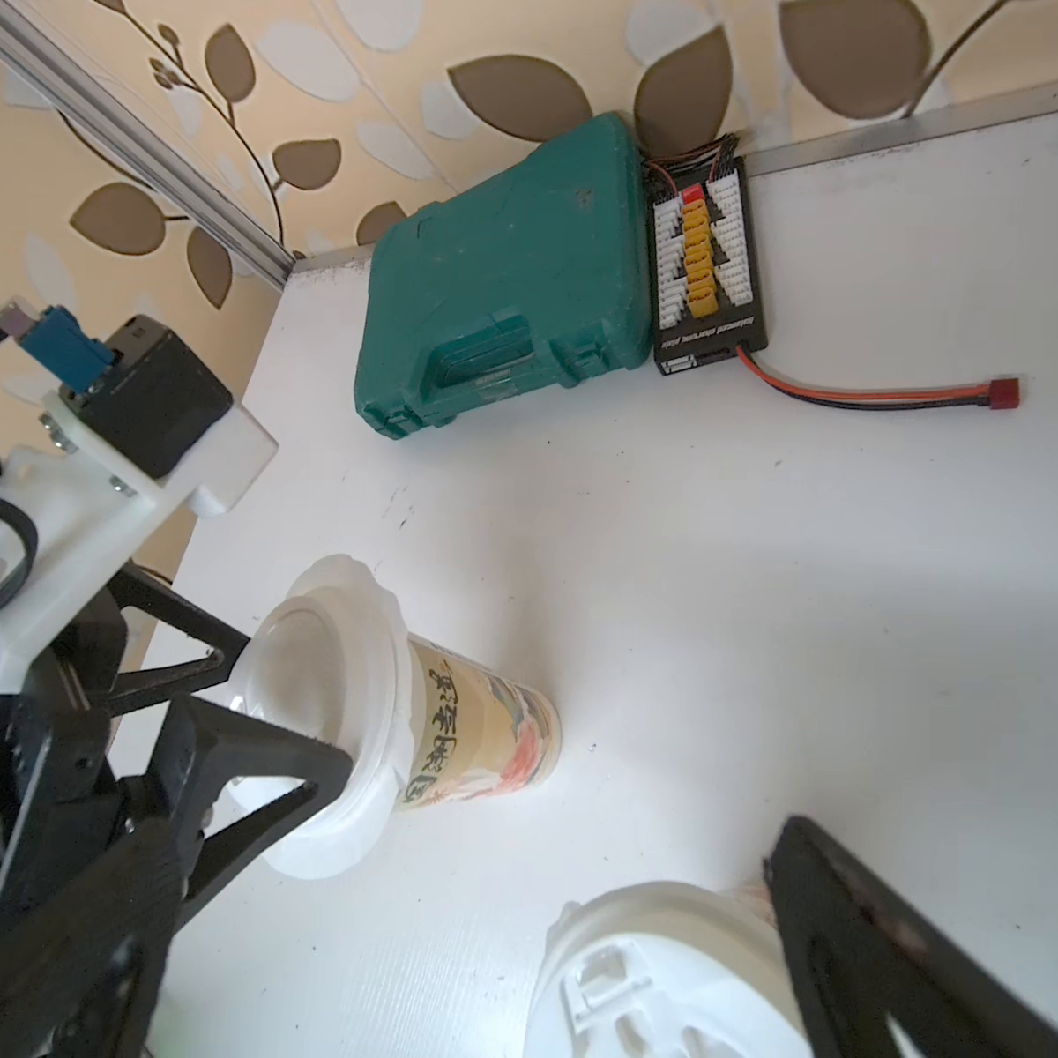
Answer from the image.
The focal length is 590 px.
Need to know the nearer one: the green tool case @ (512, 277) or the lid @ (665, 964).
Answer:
the lid
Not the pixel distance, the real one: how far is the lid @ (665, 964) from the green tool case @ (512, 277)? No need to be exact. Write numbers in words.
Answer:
forty centimetres
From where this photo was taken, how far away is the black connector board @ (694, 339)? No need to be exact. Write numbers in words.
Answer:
thirty-nine centimetres
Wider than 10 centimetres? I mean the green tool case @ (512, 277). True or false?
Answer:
true
